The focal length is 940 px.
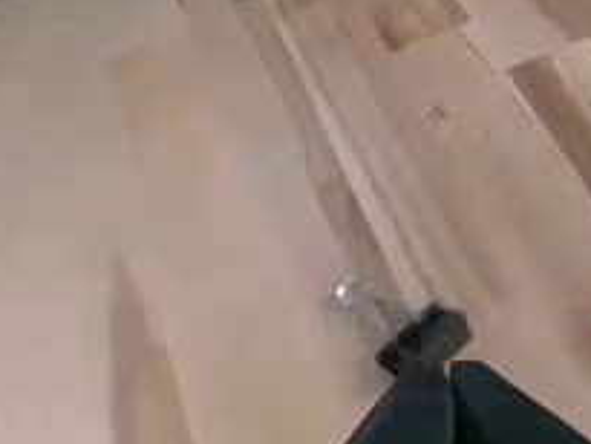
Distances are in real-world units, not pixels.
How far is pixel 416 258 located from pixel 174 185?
0.12m

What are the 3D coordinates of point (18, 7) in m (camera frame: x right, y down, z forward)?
(-0.158, -0.124, 0.557)

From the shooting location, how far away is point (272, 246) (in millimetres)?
399

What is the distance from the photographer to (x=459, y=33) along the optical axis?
17.84 inches

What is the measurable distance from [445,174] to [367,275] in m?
0.06

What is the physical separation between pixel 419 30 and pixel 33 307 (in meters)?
0.22

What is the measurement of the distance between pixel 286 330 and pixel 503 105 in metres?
0.14

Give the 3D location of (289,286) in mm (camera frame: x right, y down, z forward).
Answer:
(-1, 26, 383)

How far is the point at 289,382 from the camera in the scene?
35.5 centimetres

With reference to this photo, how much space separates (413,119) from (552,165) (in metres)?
0.07

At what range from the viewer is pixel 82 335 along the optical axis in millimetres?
394

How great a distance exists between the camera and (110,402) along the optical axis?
370 mm

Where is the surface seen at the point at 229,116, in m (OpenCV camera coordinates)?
(-0.031, -0.050, 0.455)

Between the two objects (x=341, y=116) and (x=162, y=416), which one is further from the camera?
(x=341, y=116)

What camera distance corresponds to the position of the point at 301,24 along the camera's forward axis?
0.48 m

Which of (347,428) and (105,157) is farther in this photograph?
(105,157)

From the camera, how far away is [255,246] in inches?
15.79

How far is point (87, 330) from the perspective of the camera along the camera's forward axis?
1.297ft

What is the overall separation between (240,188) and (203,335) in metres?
0.08

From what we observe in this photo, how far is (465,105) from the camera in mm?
422
